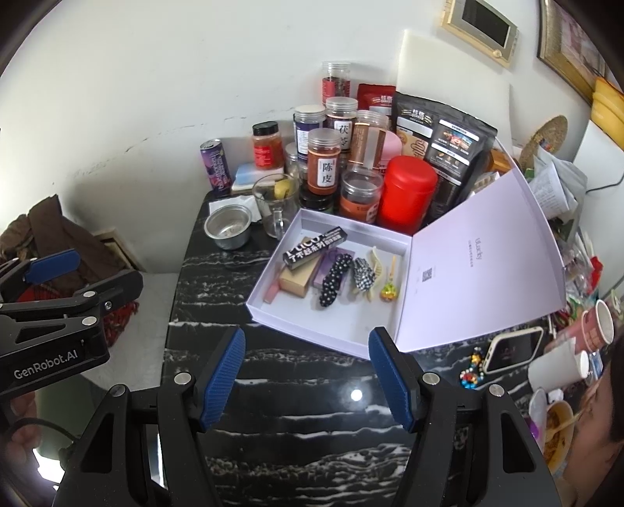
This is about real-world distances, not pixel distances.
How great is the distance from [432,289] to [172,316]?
433 mm

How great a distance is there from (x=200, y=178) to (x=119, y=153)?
0.899ft

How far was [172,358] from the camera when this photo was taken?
13.51 inches

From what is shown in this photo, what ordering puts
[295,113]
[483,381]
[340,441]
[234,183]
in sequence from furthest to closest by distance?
[234,183], [295,113], [483,381], [340,441]

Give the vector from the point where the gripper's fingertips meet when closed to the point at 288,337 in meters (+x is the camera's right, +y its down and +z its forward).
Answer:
(-0.031, 0.078, 0.239)

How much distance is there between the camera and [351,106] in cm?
35.3

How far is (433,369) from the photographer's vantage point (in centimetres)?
32.2

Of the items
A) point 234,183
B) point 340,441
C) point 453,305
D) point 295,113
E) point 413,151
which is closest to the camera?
point 453,305

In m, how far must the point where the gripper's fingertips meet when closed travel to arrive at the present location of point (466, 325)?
0.182

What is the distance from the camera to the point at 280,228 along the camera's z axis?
40.6 centimetres

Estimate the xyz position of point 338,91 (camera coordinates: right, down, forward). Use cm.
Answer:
(6.3, -35.3, 38.9)

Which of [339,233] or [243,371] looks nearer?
[243,371]

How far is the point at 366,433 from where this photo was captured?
0.901 feet

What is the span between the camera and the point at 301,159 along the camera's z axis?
1.506 ft

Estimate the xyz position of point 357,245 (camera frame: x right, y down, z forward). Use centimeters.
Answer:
(9.8, -4.0, 46.9)

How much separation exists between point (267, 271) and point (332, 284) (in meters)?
0.106

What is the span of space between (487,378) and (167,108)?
872 mm

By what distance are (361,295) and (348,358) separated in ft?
0.369

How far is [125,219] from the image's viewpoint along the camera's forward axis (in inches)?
26.03

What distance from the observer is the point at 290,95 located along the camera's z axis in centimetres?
43.7

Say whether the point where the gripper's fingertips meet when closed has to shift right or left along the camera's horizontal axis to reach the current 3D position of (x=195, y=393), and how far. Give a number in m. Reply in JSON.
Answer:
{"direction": "left", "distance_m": 0.040}

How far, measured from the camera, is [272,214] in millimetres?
421

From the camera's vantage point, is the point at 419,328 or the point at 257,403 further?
the point at 257,403

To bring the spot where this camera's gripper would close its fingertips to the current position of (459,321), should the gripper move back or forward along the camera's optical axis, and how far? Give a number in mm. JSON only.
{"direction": "forward", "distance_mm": 87}

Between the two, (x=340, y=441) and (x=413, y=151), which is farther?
(x=413, y=151)

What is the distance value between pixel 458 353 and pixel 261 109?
63.8 cm

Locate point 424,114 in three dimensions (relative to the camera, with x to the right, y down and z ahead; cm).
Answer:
(23.8, -30.7, 37.3)
